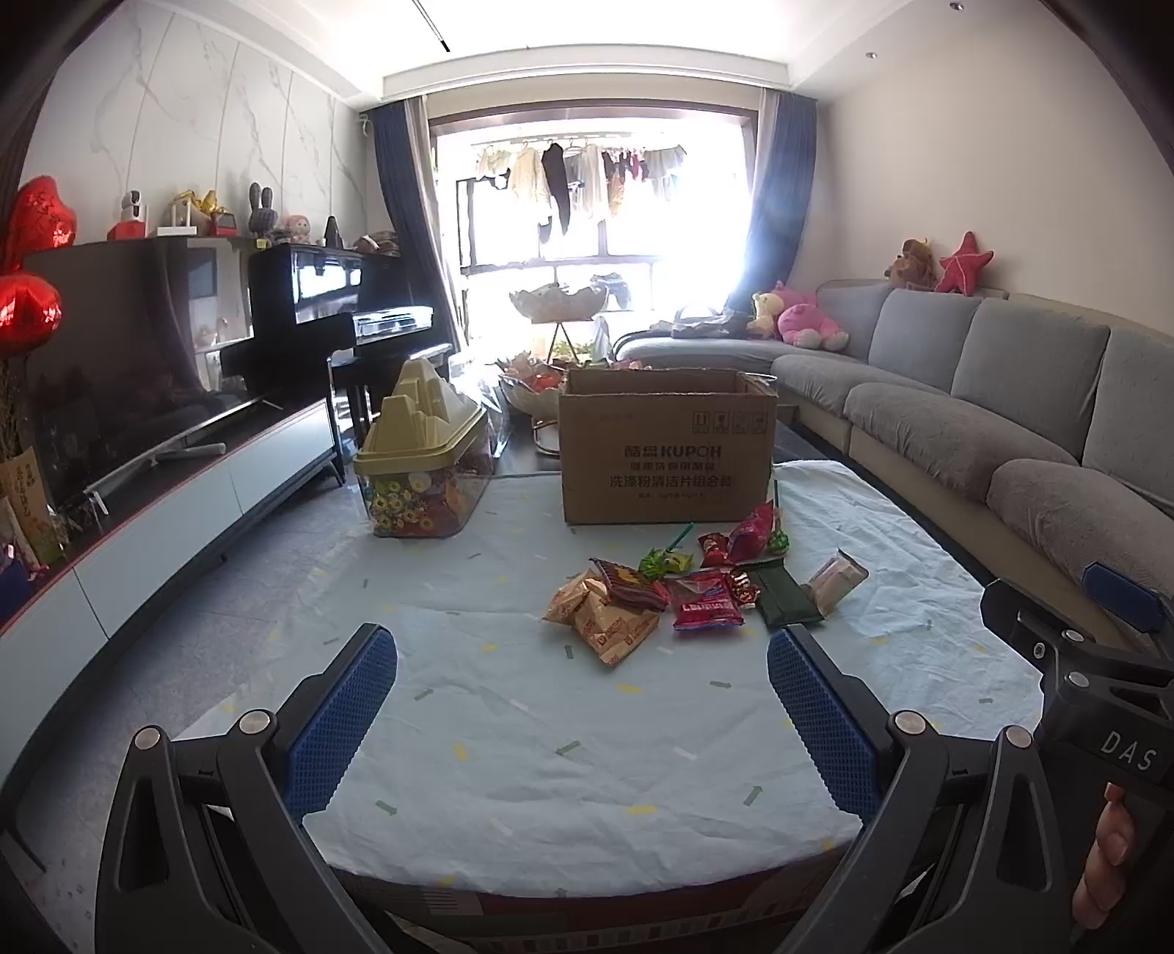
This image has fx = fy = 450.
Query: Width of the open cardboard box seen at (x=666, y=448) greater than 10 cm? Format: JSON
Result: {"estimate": true}
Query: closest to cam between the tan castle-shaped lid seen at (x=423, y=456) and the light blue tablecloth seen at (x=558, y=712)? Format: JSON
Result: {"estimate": "light blue tablecloth"}
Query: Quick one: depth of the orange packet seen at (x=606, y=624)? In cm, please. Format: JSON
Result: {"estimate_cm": 31.5}
